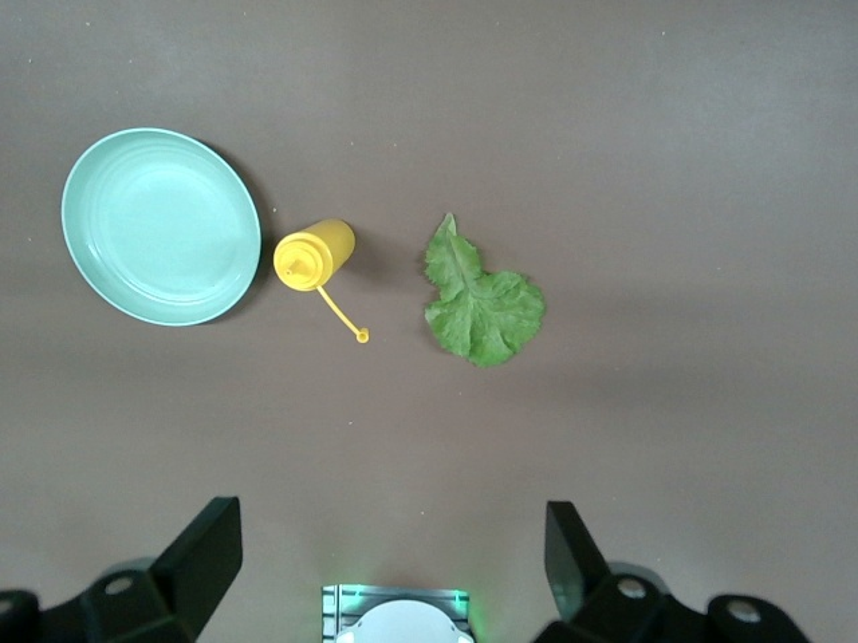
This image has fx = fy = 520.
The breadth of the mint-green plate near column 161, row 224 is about 20.0 centimeters.
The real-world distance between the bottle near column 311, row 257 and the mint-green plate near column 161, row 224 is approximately 24.1 centimeters.
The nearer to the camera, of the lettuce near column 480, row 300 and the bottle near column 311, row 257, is the bottle.
